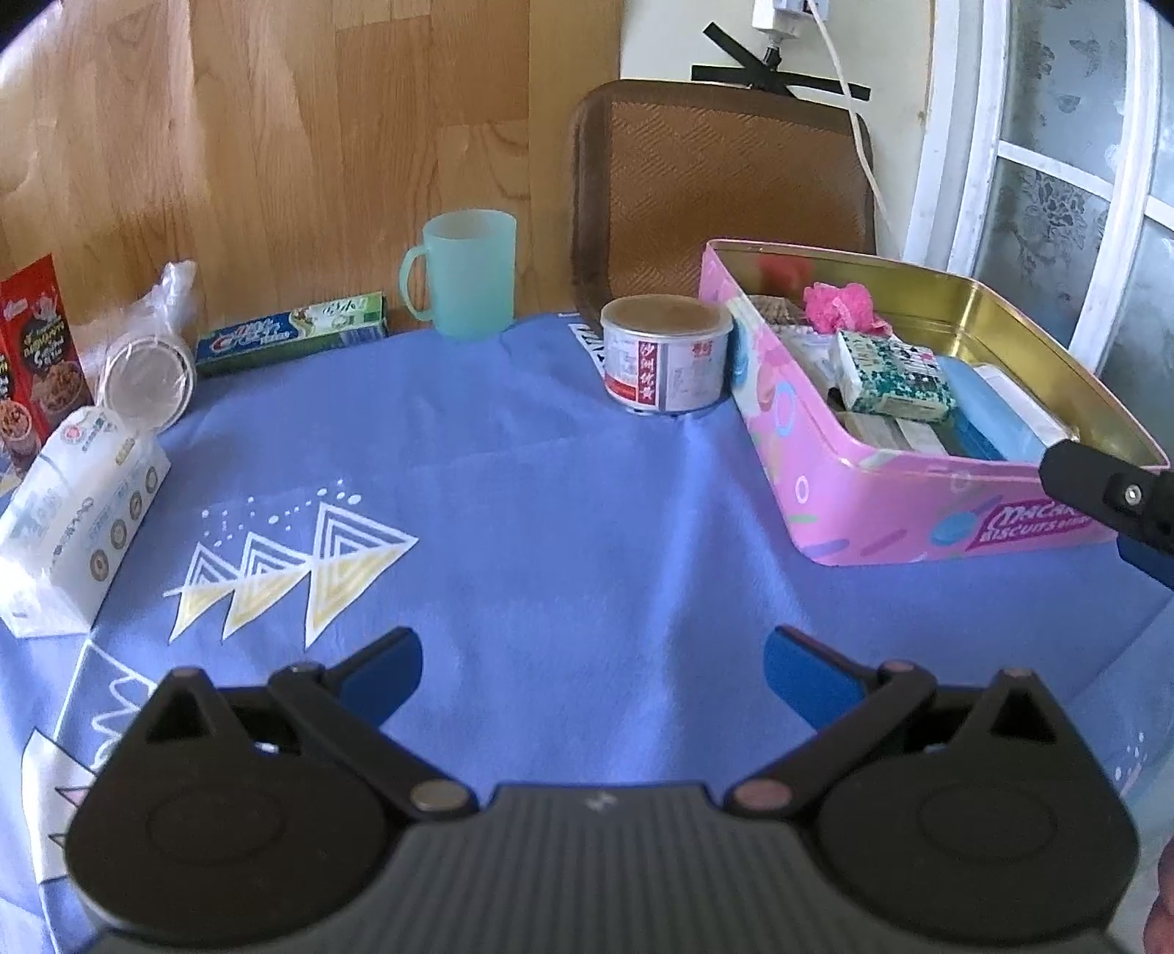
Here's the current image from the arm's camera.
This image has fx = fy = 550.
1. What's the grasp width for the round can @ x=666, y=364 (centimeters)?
7.8cm or so.
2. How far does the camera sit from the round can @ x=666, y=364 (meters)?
Looks like 0.317m.
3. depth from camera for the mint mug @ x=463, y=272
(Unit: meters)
About 0.407m.
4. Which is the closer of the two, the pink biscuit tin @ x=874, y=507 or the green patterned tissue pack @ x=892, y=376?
It looks like the pink biscuit tin is nearer.
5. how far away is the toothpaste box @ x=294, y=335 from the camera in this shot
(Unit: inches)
Maybe 16.6in.
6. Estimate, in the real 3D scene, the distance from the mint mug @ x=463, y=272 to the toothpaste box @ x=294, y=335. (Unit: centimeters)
About 16.9cm.
